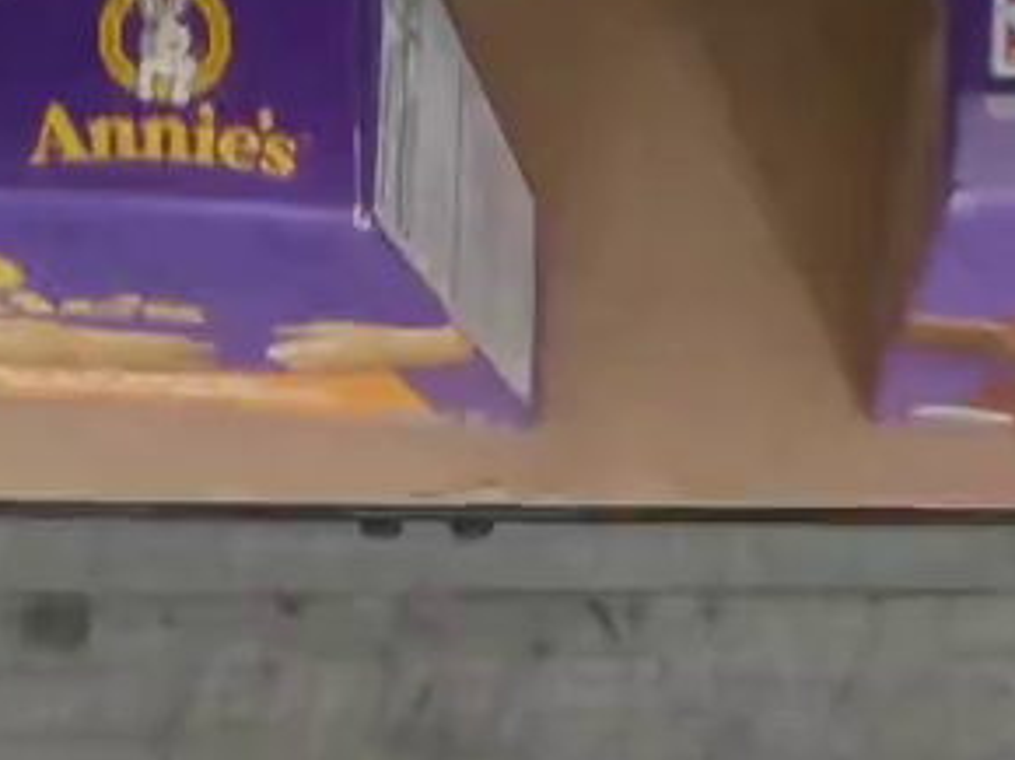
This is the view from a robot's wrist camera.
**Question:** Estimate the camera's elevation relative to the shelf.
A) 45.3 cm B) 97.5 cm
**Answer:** A) 45.3 cm

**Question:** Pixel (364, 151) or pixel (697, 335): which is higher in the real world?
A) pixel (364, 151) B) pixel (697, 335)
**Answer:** A) pixel (364, 151)

